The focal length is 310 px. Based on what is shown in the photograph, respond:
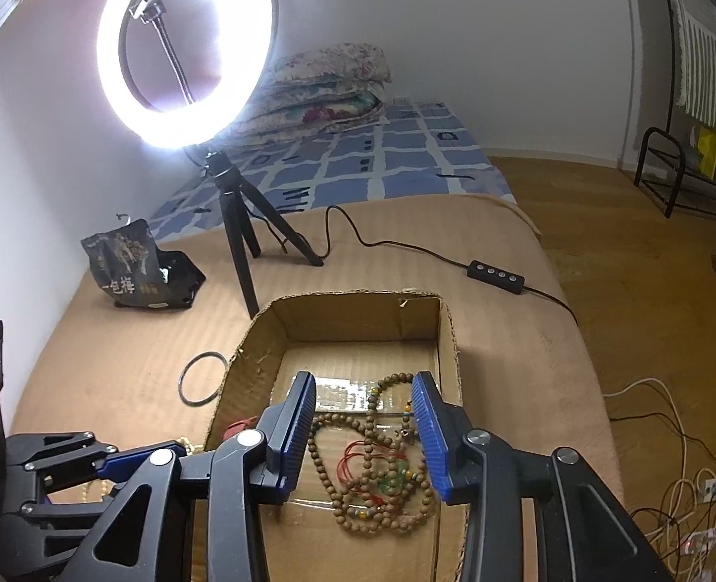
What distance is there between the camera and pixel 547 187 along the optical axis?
3.655 ft

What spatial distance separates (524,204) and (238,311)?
3.661 feet

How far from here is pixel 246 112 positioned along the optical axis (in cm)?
91.2

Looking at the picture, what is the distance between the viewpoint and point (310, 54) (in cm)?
78.0

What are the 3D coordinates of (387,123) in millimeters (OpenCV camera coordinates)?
(104, -600, 966)

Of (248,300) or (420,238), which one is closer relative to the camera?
(248,300)

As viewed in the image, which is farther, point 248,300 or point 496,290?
point 248,300

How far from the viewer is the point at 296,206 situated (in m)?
0.582

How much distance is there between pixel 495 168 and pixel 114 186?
102.6cm

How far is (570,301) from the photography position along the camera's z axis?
0.684m

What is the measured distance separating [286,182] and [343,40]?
3.027 ft

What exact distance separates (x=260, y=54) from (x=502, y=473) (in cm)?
29.6

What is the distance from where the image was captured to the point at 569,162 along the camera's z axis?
129.3 cm

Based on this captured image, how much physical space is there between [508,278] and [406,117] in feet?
3.149

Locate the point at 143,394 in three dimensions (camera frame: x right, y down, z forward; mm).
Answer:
(-272, 127, 299)

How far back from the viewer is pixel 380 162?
68.7cm

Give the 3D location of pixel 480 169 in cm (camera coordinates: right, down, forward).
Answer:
(26.1, -26.3, 58.2)

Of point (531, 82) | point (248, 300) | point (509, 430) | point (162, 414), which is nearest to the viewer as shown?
point (509, 430)

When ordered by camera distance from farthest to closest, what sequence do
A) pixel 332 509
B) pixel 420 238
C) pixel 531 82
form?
pixel 531 82 > pixel 420 238 > pixel 332 509

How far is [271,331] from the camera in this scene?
28.5 cm

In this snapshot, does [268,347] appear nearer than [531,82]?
Yes

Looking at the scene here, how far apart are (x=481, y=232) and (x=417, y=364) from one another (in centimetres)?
24.0

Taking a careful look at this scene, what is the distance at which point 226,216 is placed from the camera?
1.059 feet
